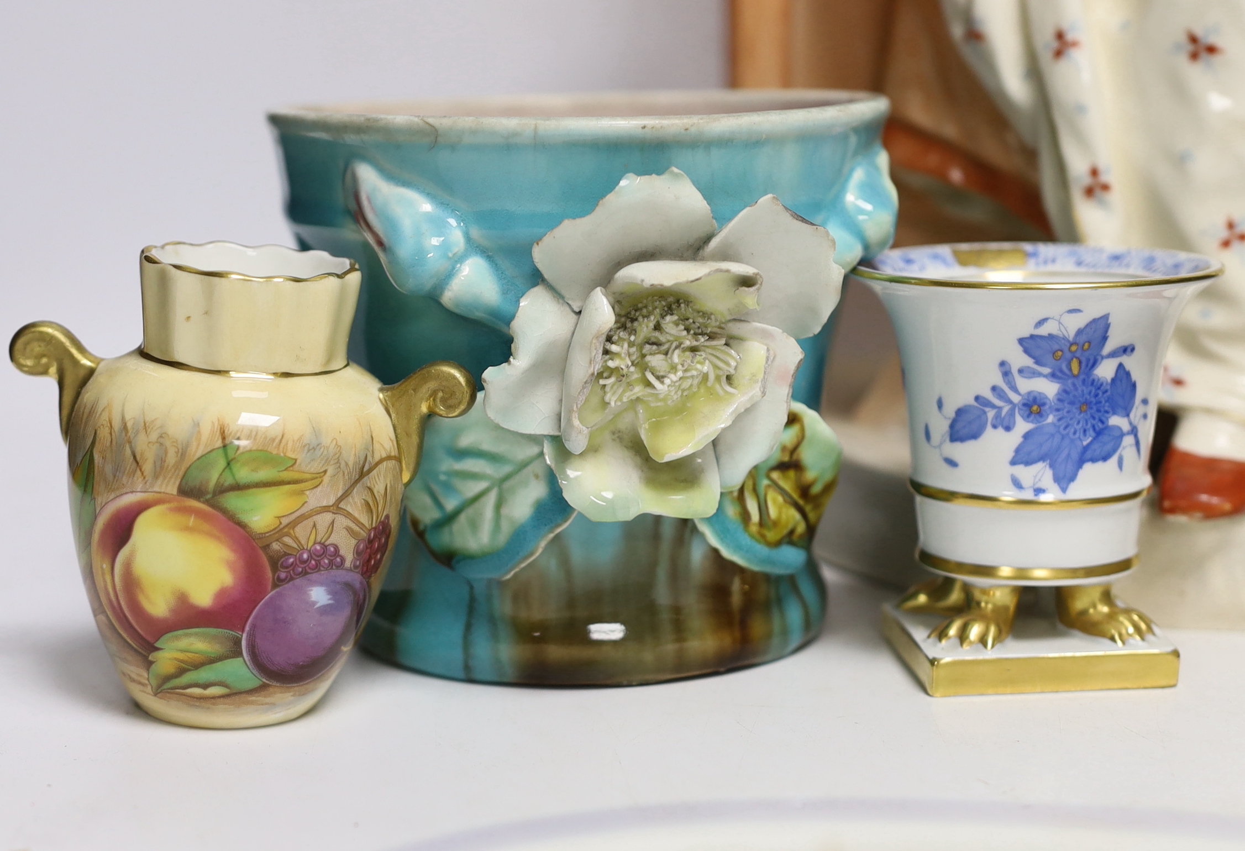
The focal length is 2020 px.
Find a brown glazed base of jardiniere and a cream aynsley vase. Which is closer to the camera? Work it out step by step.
Brown glazed base of jardiniere: pixel (594, 612), depth ≈ 48.3 cm
Cream aynsley vase: pixel (234, 478), depth ≈ 43.6 cm
Compare the depths: 43.6 < 48.3
Closer to the camera: cream aynsley vase
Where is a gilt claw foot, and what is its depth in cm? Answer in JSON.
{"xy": [1101, 614], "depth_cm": 49.3}
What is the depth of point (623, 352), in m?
0.449
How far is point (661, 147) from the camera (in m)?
0.455
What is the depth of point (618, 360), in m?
0.449
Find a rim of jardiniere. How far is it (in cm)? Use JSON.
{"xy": [592, 119], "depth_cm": 45.1}
